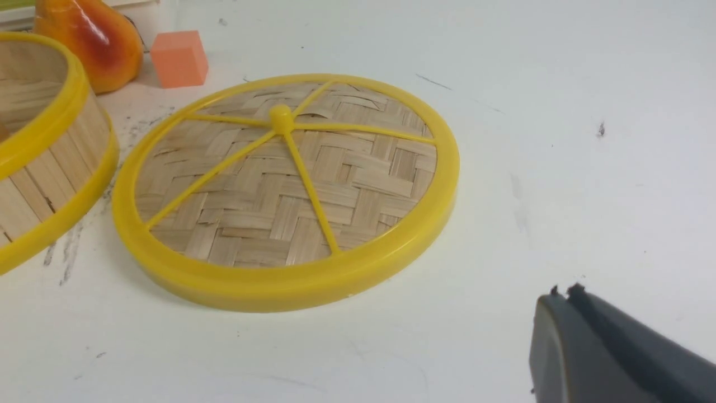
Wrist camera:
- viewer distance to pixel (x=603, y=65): 0.416 m.
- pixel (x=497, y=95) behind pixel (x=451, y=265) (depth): 0.116 m.
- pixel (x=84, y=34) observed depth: 0.401 m.
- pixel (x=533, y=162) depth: 0.337 m.
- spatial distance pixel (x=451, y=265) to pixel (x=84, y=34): 0.338 m.
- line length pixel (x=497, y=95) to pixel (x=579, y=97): 0.061 m.
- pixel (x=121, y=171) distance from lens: 0.335 m.
